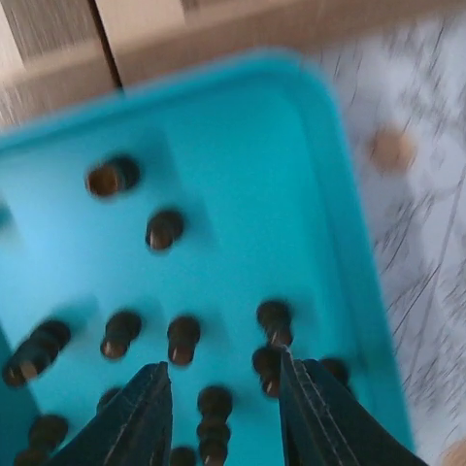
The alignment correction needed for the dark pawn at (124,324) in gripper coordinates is 4.7 cm to the left and 4.0 cm down.
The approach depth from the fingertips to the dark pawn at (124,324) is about 7.3 cm.
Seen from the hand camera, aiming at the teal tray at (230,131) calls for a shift up.
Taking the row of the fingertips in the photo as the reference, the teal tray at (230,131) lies above it.
